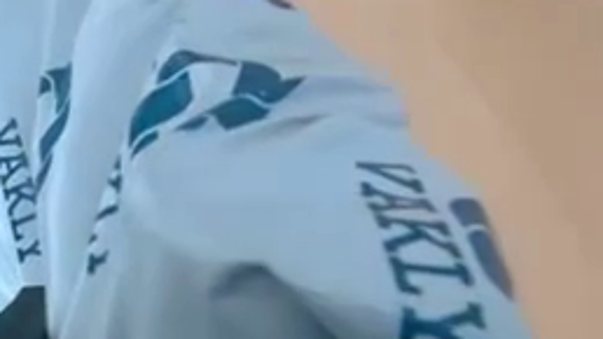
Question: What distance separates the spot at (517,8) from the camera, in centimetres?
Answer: Around 34.8 cm.

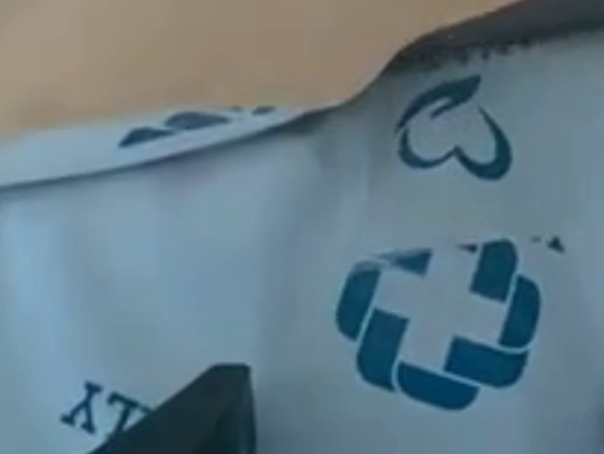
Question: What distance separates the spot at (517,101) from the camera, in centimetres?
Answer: Around 13.0 cm.

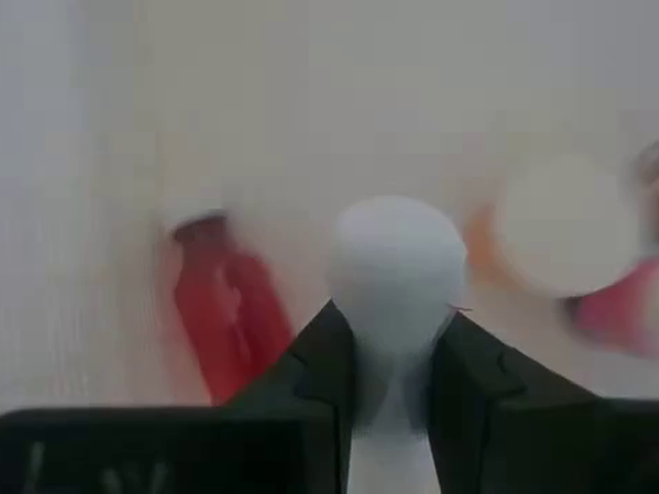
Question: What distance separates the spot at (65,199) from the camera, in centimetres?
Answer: Around 23.0 cm.

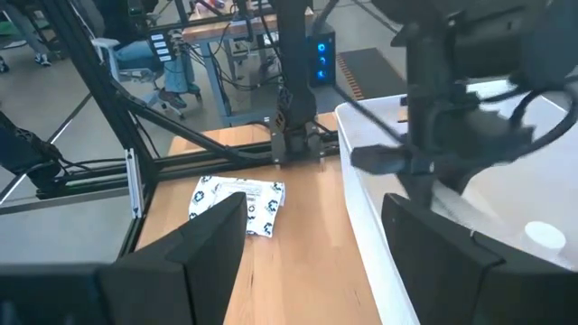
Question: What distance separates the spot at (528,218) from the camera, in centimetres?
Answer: Around 48.9 cm.

